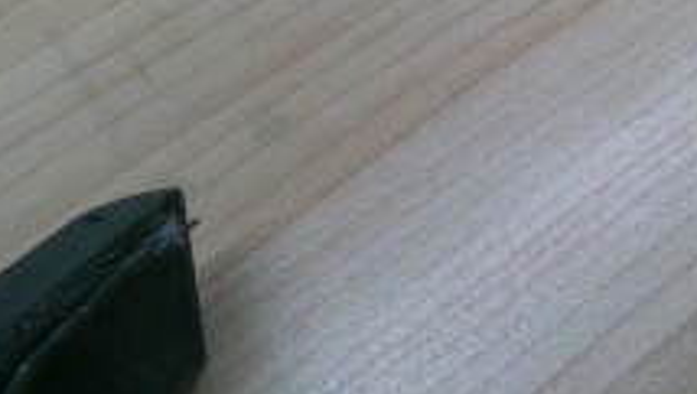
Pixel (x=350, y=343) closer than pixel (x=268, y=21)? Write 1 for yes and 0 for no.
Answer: 1
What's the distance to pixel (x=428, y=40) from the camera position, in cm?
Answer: 12 centimeters
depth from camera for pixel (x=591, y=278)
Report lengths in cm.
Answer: 10 centimeters
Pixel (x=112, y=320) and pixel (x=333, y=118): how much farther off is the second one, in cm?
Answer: 4 centimeters
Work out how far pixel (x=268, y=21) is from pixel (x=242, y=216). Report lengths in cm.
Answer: 4 centimeters
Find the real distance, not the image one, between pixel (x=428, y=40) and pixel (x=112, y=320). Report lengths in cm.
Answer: 7 centimeters
